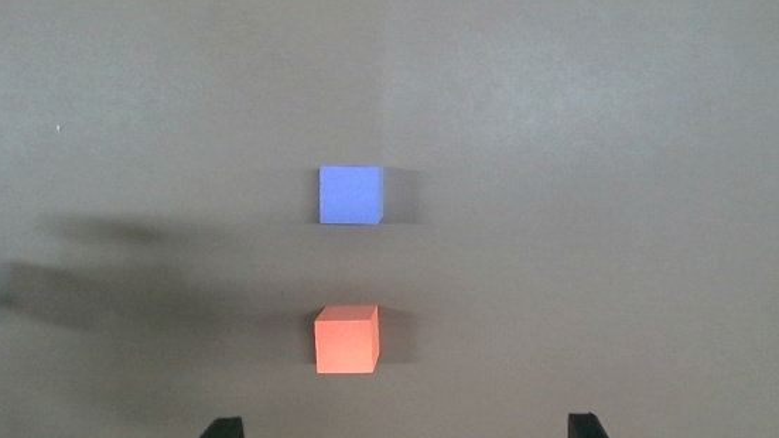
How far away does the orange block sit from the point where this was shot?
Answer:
Estimated at 59.4cm.
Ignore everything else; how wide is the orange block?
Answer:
About 7.0cm across.
